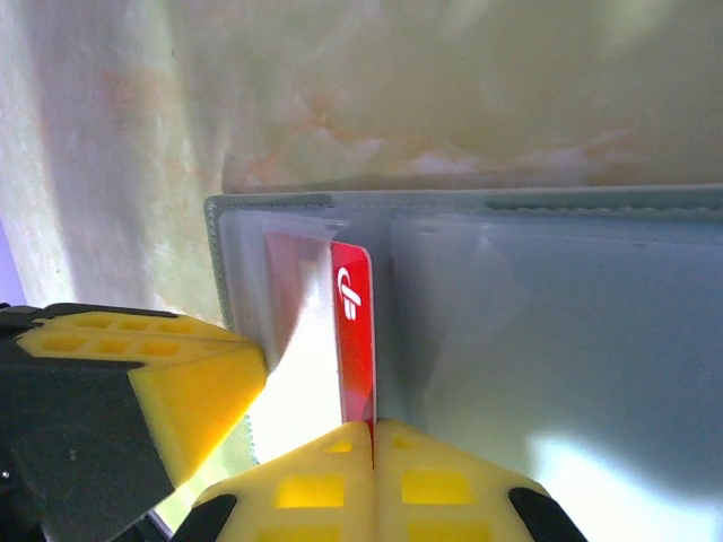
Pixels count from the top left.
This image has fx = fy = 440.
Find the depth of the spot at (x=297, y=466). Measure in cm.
7.2
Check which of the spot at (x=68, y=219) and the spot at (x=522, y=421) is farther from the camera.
spot at (x=68, y=219)
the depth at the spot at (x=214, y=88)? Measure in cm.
13.4
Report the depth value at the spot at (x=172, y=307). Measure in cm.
20.1
